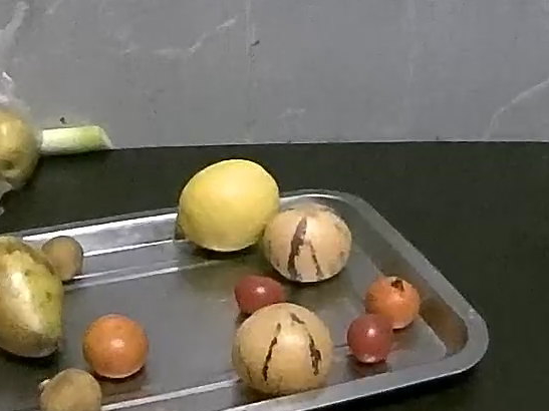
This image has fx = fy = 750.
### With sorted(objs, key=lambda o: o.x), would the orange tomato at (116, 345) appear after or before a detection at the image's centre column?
before

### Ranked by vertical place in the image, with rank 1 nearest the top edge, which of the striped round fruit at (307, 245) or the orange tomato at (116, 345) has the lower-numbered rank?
the striped round fruit

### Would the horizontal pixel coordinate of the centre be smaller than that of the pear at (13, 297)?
no

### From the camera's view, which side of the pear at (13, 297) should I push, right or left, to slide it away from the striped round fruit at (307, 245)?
right

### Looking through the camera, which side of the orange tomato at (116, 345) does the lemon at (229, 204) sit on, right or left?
right

